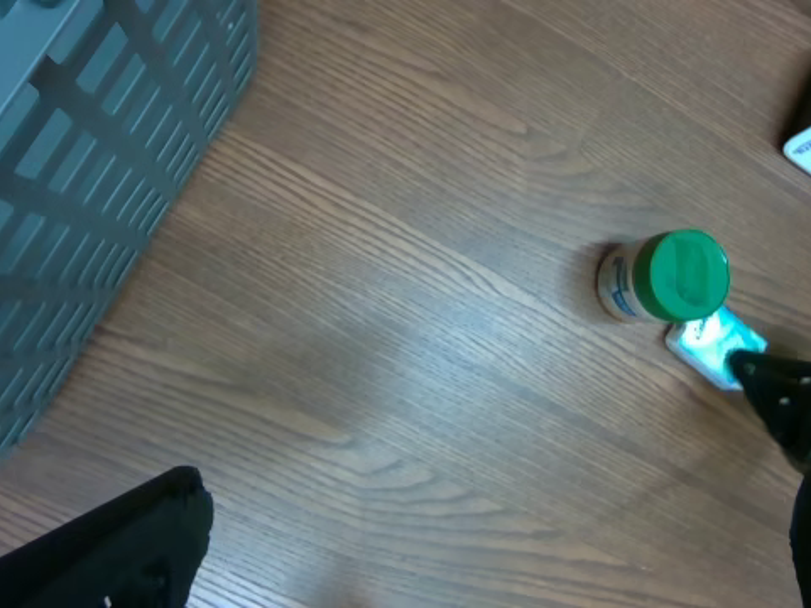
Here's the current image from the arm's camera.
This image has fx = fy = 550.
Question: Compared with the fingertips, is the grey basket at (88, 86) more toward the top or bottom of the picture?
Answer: The grey basket at (88, 86) is closer to the top edge than the fingertips.

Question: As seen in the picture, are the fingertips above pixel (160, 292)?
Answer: No.

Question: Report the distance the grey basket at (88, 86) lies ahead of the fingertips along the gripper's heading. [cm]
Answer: Still 13.4 cm.

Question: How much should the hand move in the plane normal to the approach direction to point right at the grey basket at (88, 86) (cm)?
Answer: Move 13.5 cm left and 5.7 cm up.

